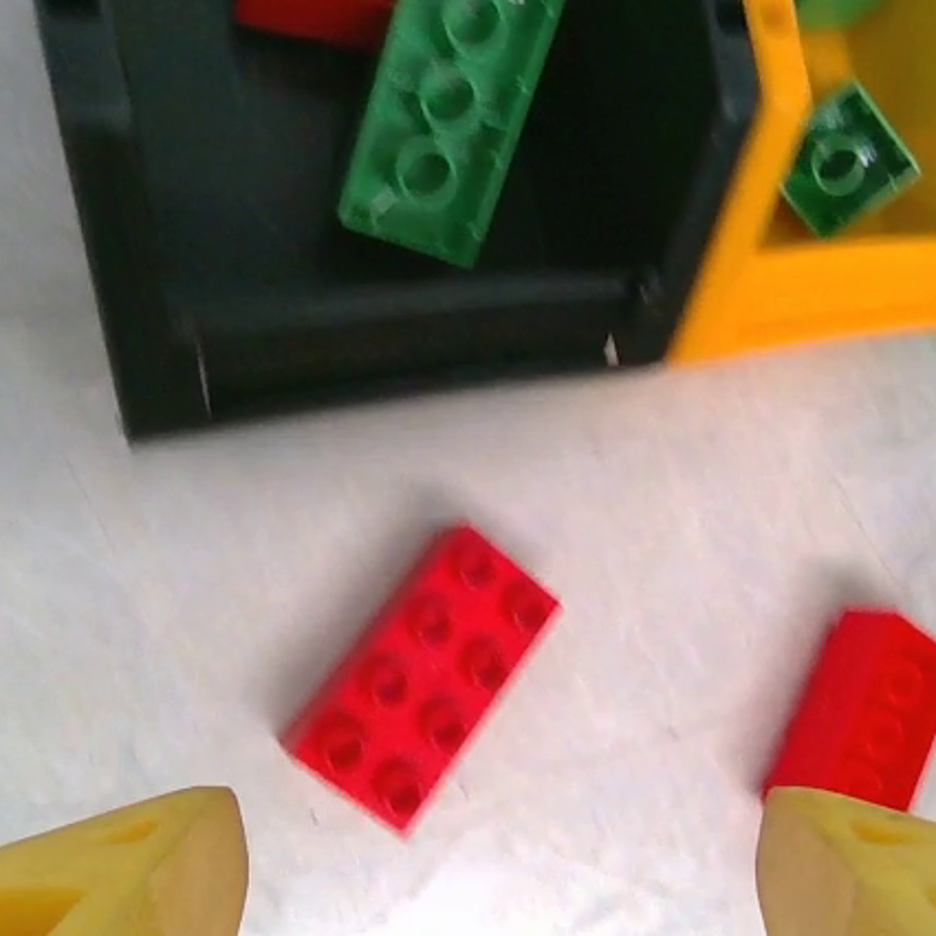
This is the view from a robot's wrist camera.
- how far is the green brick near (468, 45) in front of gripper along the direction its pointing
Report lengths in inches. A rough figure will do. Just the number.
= 5
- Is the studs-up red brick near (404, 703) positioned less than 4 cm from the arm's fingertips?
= No.
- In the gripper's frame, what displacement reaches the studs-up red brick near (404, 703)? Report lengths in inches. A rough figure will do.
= left: 1, down: 2 and forward: 3
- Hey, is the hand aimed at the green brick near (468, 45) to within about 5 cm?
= No.
